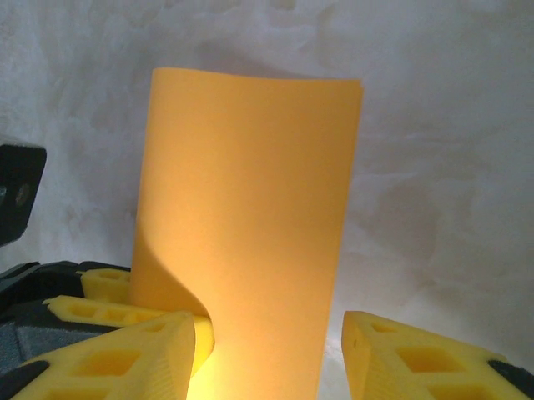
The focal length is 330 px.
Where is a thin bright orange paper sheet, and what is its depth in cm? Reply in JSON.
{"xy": [247, 164], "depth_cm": 13.1}
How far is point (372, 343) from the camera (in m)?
0.070
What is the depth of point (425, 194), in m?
0.103
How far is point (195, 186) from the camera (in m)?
0.133
